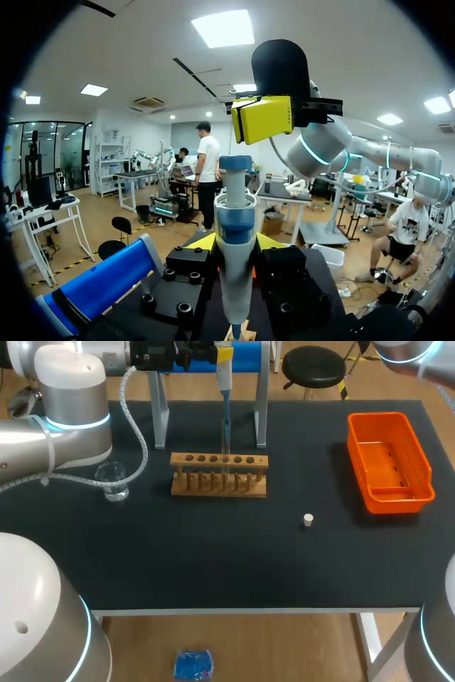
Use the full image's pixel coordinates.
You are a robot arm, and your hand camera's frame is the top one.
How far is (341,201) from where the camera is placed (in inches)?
151.73

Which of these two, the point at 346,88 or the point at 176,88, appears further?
the point at 176,88

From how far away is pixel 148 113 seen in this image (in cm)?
400.0

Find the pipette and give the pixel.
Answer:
(236, 212)

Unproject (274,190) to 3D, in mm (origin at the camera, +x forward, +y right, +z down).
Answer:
(2074, 566, 188)

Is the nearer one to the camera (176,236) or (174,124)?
(176,236)

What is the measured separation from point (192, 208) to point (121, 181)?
2.487m

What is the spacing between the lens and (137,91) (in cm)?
242.7

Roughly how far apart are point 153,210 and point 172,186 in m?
0.792

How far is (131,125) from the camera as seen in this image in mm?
4011

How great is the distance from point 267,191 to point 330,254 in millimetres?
1166

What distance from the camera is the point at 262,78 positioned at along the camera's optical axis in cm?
14.5

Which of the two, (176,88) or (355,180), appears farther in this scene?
(355,180)

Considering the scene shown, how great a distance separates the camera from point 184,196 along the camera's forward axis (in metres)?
2.880

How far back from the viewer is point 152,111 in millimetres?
3950

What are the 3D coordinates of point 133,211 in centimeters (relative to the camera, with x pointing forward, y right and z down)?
(254.7, -208.2, 69.8)

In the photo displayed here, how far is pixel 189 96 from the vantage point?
124.67 inches

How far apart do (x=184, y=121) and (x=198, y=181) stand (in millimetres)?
4370
